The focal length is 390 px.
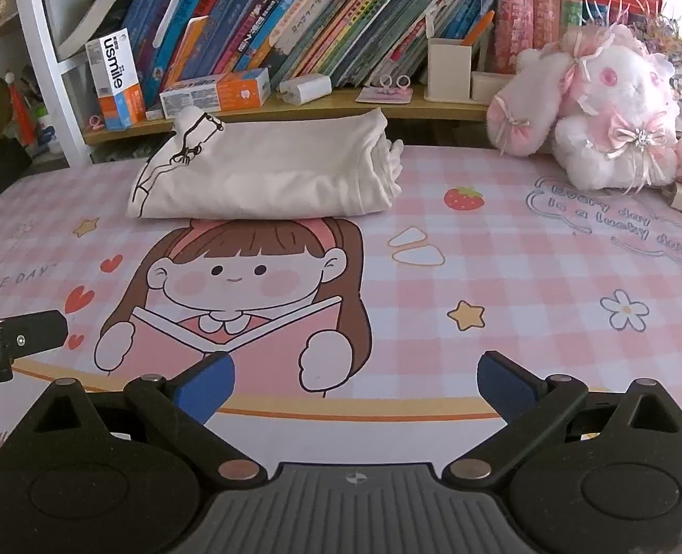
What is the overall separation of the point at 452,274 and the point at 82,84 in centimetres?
60.7

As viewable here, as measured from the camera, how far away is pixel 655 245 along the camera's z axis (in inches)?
10.98

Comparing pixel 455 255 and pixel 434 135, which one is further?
pixel 434 135

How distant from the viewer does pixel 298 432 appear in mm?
203

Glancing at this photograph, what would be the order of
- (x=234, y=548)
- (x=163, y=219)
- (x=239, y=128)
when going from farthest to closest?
1. (x=239, y=128)
2. (x=163, y=219)
3. (x=234, y=548)

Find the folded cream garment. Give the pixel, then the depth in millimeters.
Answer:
[272, 173], 333 millimeters

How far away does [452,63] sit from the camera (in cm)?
39.0

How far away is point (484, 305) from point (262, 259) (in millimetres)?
172

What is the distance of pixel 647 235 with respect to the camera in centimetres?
28.9

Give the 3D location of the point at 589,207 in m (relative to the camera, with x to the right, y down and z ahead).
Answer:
(0.243, -0.066, 0.325)

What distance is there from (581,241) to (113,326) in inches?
15.32

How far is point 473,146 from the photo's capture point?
0.461 m

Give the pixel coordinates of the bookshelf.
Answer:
(315, 107)

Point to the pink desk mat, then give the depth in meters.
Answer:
(525, 253), 0.289 meters

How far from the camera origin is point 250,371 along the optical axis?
0.235 m

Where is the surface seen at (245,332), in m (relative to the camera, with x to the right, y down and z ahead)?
(-0.064, 0.038, 0.258)

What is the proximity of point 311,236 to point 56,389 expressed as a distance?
26.5 cm

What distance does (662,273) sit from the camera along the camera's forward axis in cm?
25.4

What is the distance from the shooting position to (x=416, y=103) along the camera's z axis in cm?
42.5

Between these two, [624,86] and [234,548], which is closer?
[234,548]
